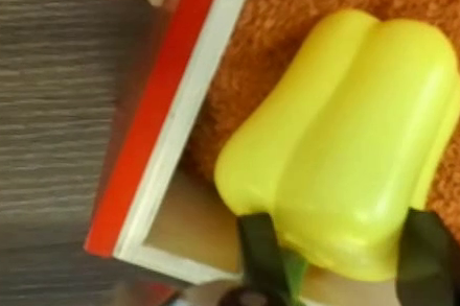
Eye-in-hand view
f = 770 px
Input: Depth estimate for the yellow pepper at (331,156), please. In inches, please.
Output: 6.5 inches
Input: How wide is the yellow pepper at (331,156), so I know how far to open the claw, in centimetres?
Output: 4.1 centimetres
